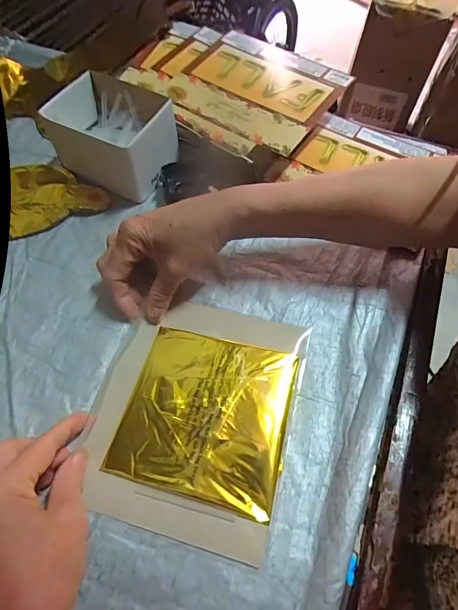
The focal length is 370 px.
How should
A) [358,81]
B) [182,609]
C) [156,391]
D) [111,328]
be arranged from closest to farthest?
1. [182,609]
2. [156,391]
3. [111,328]
4. [358,81]

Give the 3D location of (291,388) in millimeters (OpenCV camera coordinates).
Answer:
(55, 73, 322)

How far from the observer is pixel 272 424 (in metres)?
0.31

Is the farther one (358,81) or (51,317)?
(358,81)

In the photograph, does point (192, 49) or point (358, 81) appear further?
point (358, 81)

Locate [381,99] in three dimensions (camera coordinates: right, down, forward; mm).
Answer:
(546, -734, 1308)

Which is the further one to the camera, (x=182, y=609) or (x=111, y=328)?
(x=111, y=328)

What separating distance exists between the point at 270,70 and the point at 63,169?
29.1 centimetres

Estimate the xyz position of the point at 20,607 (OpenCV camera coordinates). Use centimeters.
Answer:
(-10.6, 15.5, 18.7)

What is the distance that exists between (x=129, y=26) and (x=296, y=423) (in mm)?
1152

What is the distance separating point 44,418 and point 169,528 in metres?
0.14

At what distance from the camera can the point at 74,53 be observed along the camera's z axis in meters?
1.10

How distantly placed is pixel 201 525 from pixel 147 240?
9.09 inches

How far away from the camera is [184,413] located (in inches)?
12.27

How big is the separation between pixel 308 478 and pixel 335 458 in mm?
28

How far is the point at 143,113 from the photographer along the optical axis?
1.430 ft

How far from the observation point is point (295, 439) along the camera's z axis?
306mm

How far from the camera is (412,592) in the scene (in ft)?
0.91

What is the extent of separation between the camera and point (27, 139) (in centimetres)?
47.8

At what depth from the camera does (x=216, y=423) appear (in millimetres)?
306

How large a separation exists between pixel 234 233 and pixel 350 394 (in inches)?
6.91

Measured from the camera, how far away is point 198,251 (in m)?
0.32

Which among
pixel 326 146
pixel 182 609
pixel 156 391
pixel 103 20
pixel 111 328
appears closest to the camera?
pixel 182 609
